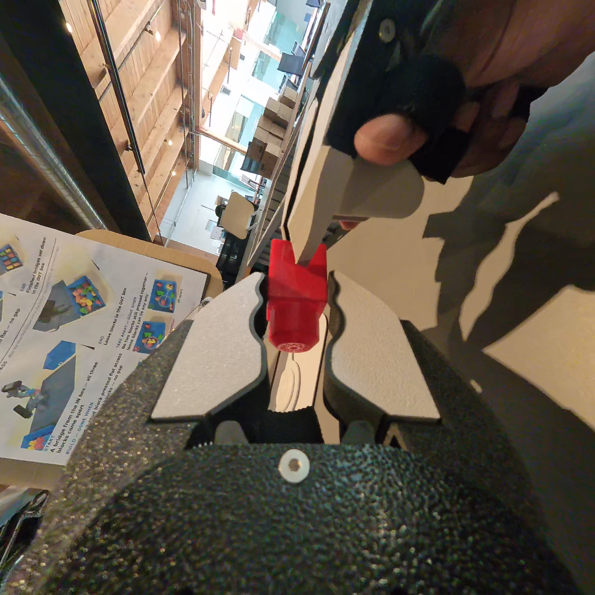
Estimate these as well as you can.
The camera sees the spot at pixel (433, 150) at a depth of 11.6 cm.
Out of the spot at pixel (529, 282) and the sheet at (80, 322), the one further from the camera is the sheet at (80, 322).
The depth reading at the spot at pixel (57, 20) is 165.9 cm.
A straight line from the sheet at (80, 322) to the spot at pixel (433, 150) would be 44.3 cm long.
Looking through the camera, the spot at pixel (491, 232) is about 16.0 cm away.
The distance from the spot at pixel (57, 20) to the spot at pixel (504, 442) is 296.3 cm.
